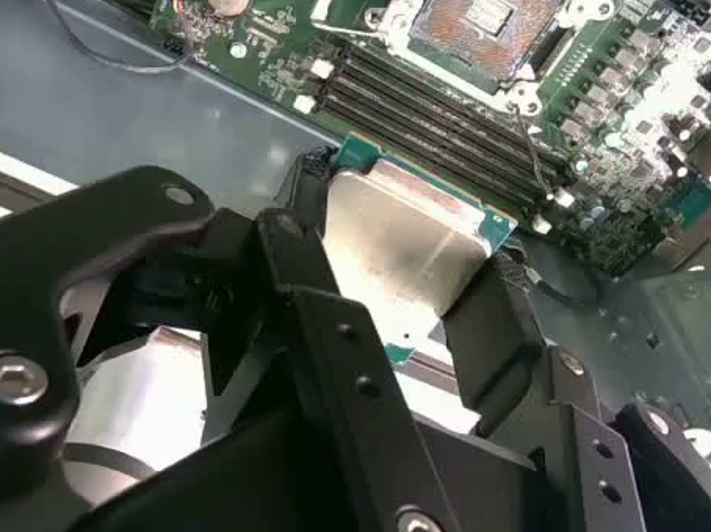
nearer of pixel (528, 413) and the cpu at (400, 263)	Pixel (528, 413).
